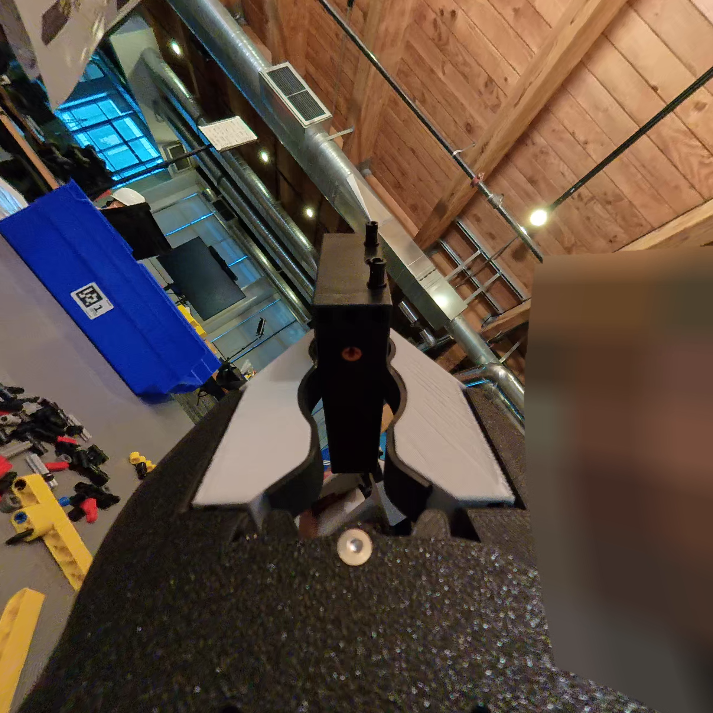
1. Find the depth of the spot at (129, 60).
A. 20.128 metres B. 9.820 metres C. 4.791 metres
C
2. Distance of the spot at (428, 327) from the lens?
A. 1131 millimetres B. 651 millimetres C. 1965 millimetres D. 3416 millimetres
D
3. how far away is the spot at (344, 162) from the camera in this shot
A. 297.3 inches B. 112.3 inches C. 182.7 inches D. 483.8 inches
B
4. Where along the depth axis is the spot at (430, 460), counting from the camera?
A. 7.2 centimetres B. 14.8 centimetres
A
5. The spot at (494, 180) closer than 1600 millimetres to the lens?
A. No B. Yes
A
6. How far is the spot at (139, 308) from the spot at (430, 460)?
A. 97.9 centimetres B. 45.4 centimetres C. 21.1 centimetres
B
